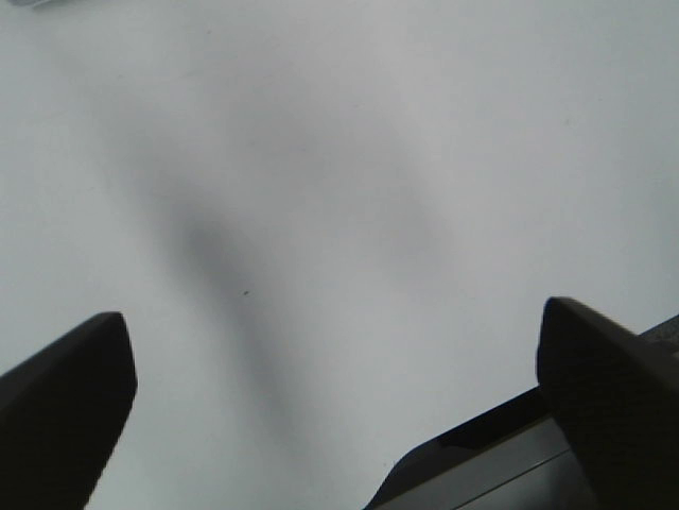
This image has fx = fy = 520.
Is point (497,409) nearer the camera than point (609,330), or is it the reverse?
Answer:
point (609,330)
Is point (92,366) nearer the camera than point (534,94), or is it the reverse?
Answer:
point (92,366)
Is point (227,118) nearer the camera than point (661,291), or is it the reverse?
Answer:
point (227,118)
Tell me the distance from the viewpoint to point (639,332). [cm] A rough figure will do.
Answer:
36
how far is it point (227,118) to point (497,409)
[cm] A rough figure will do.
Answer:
26
